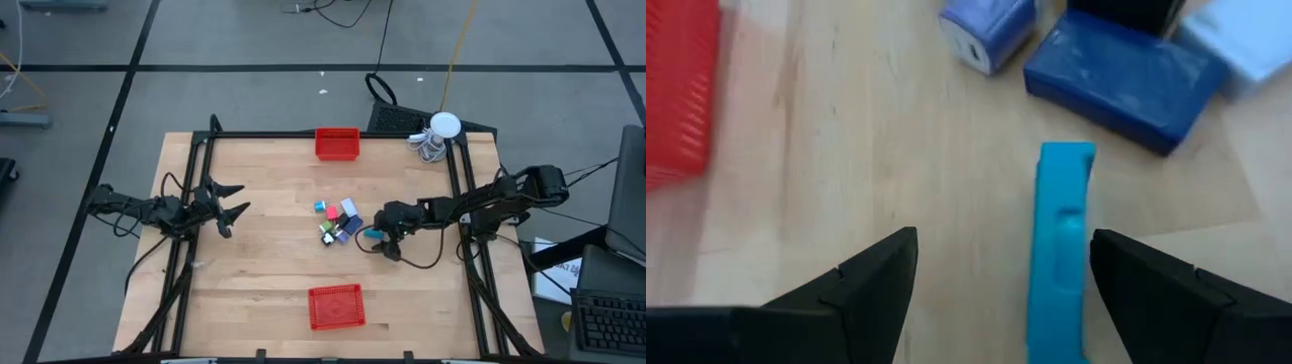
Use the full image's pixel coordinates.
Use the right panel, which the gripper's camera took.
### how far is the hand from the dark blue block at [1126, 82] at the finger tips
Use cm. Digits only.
7.0

